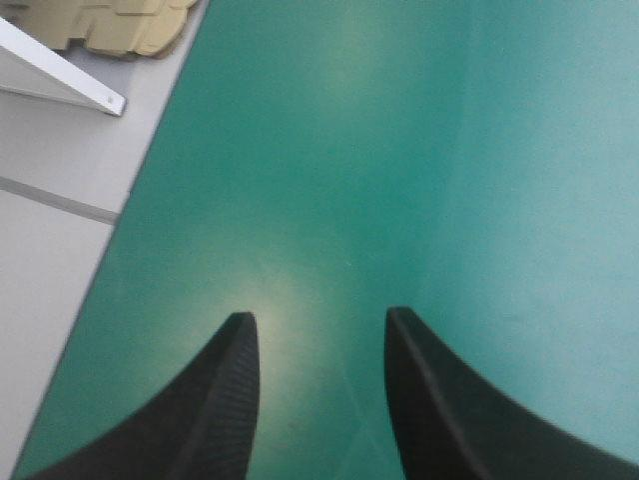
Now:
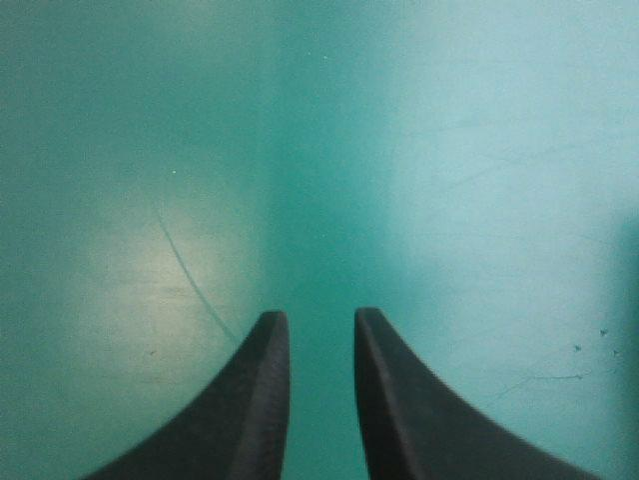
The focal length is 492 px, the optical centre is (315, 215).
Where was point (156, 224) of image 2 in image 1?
[324, 309]
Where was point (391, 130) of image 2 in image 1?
[572, 271]
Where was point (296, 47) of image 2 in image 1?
[485, 176]
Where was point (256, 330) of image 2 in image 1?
on the gripper
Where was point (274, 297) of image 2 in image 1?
hidden
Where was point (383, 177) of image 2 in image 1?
[557, 315]
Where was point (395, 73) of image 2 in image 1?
[584, 217]
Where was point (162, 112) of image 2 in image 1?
[350, 211]
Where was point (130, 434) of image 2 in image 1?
out of view
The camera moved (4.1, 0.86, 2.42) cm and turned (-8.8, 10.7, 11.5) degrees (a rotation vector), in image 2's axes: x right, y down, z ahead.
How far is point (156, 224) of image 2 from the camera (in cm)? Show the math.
Same point in image 1: (324, 309)
Lens distortion: small
With the camera's turn undone = (324, 309) rotated by (8.8, -10.7, -11.5) degrees = (243, 239)
Parallax in x = 243 - 156 = 87 px
Pixels from centre = 243 - 315 = -72 px
Depth = (focal length * move right - pixels from centre * move ahead) / parallax = (492 * 4.1 - (-72) * 2.42) / 87 = (2017.2 - (-174.24)) / 87 = 2191.44 / 87 = 25.2 cm
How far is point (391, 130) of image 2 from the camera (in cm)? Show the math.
Same point in image 1: (572, 271)
Lens distortion: small
With the camera's turn undone = (572, 271) rotated by (8.8, -10.7, -11.5) degrees = (463, 154)
Parallax in x = 463 - 391 = 72 px
Pixels from centre = 463 - 315 = 148 px
Depth = (focal length * move right - pixels from centre * move ahead) / parallax = (492 * 4.1 - 148 * 2.42) / 72 = (2017.2 - 358.16) / 72 = 1659.04 / 72 = 23.0 cm
